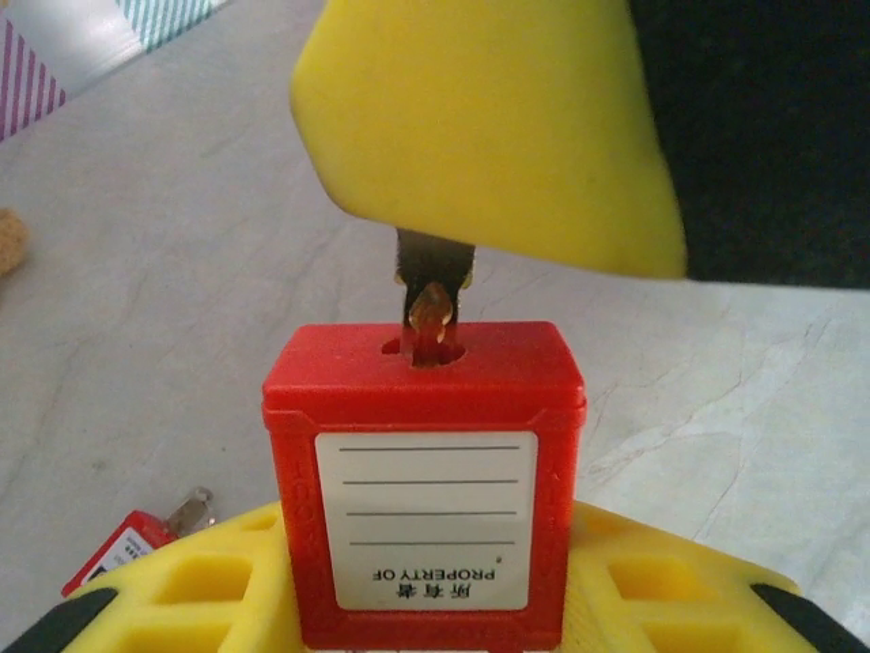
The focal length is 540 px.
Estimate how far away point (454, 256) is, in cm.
7.0
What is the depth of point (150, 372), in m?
0.323
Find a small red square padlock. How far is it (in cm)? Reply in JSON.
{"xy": [143, 531], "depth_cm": 25.0}
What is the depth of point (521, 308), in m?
0.316
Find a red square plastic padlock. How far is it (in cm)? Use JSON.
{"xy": [427, 479], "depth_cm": 6.4}
